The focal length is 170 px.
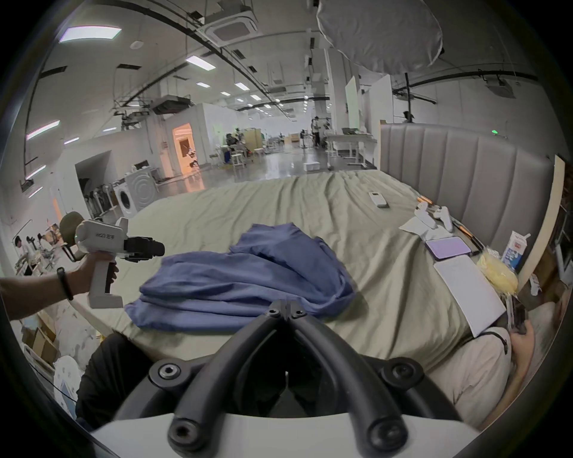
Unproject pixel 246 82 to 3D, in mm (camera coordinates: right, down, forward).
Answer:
(-1671, -6182, 5237)

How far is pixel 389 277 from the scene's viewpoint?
0.32 m

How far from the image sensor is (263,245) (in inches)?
16.59

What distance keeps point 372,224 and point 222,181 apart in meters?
3.96

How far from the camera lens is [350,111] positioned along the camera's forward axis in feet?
11.08

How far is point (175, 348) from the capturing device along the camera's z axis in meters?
0.22

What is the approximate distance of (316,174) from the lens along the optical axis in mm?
1088

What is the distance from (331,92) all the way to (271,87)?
9.928 feet

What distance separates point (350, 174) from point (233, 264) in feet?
3.09

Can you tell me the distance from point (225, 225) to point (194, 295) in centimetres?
33.9

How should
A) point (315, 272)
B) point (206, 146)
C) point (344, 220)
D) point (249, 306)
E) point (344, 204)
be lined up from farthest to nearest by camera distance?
point (206, 146) > point (344, 204) > point (344, 220) > point (315, 272) > point (249, 306)

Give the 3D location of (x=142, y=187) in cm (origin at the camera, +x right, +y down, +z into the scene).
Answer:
(-234.1, -67.6, 205.0)

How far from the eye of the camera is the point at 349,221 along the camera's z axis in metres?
0.53

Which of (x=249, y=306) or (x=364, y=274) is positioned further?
(x=364, y=274)

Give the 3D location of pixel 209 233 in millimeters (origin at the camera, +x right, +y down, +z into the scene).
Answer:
(-278, 15, 575)

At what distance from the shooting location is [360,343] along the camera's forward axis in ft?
0.70

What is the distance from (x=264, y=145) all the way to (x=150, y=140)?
198.72 inches

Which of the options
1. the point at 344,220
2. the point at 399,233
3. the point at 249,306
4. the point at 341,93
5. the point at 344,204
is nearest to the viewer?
the point at 249,306

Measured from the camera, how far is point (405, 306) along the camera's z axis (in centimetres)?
25.0

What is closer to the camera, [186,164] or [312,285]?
[312,285]

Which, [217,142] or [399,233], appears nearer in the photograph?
[399,233]

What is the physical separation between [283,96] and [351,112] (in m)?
4.19

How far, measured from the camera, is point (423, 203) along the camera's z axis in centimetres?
49.3
